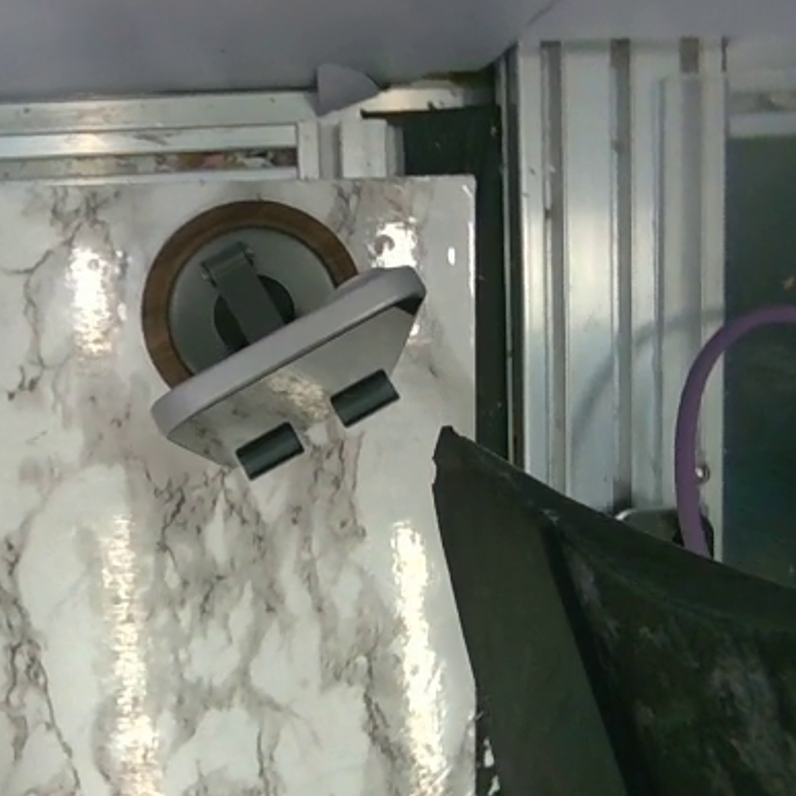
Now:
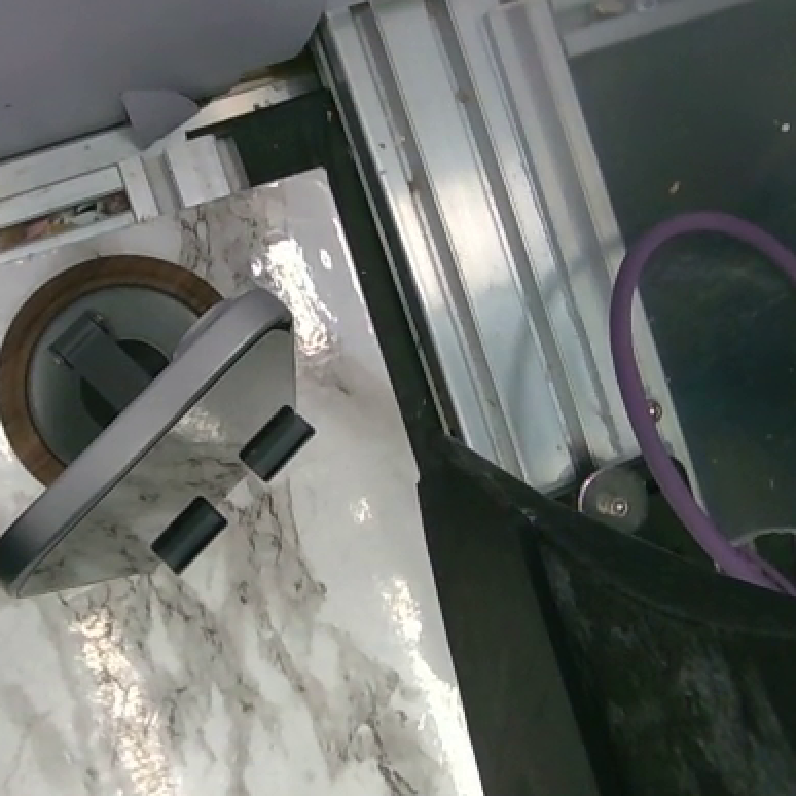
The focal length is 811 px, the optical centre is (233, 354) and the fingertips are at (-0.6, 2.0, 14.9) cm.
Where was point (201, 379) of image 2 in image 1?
[326, 331]
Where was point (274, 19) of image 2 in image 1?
[470, 35]
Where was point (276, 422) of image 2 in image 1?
[368, 381]
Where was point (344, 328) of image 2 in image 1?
[450, 320]
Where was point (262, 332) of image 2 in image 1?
[389, 305]
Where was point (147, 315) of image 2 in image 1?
[287, 260]
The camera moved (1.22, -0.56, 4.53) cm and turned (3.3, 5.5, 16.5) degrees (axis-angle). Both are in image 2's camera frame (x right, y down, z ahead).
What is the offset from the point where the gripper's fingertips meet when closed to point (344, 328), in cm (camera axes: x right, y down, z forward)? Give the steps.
Same point in image 1: (450, 320)
Lens distortion: small, but there's too little parallax to triangulate reliably
Depth ≈ 30.9 cm
Right of the camera = (x - centre x) × depth / focal length = (344 - 233) × 30.9 / 811 = 4.2 cm
Down from the camera = (y - centre y) × depth / focal length = (328 - 354) × 30.9 / 811 = -1.0 cm
From the fingertips = (right, down, depth) - fingertips = (4.2, -1.0, 30.9) - (-0.6, 2.0, 14.9) = (4.8, -3.0, 16.0) cm
Between the fingers? no
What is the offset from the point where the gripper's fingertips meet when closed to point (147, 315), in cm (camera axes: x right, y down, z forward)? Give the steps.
Same point in image 1: (287, 260)
Lens distortion: small
Corrected for the turn = (287, 260) rotated by (-3.3, -5.5, -16.5) degrees = (188, 306)
Disparity in x = 188 - 147 = 41 px
Pixels from centre = 188 - 233 = -45 px
Depth = (focal length × move right - pixels from centre × move ahead) / disparity = (811 × 1.22 - (-45) × 4.53) / 41 = (989.42 - (-203.85)) / 41 = 1193.27 / 41 = 29.1 cm
Right of the camera = (x - centre x) × depth / focal length = (147 - 233) × 29.1 / 811 = -3.1 cm
Down from the camera = (y - centre y) × depth / focal length = (315 - 354) × 29.1 / 811 = -1.4 cm
From the fingertips = (right, down, depth) - fingertips = (-3.1, -1.4, 29.1) - (-0.6, 2.0, 14.9) = (-2.5, -3.4, 14.2) cm
Between the fingers? no
